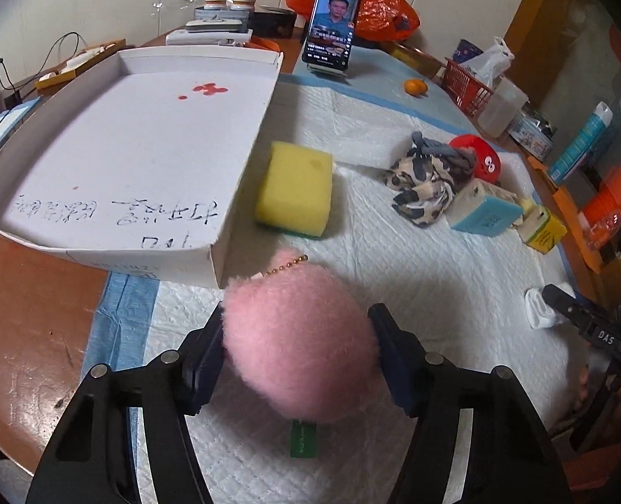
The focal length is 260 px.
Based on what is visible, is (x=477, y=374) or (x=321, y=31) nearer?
(x=477, y=374)

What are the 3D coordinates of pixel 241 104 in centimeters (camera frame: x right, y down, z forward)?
(-7.1, -15.4, 23.0)

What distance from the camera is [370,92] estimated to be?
13.51 inches

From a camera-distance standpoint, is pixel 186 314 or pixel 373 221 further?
pixel 373 221

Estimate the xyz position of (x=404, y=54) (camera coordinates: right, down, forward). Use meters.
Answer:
(0.226, -0.458, 0.439)

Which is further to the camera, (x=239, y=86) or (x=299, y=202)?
(x=239, y=86)

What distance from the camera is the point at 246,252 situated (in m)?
0.149

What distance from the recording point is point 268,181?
0.472ft

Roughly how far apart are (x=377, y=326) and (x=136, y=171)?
0.619 ft

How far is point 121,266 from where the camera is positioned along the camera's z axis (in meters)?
0.108

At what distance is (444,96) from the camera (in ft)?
1.664

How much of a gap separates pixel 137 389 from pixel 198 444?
5.6 cm

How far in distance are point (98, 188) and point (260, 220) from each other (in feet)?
0.426

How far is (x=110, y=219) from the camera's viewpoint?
13.0 cm

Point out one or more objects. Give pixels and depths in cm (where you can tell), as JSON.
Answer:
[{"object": "white box", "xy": [219, 260]}, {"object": "pink plush ball", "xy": [299, 344], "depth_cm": 8.6}]

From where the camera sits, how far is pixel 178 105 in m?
0.208

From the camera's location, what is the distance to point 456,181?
0.631 feet

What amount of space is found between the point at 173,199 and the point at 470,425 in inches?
9.97
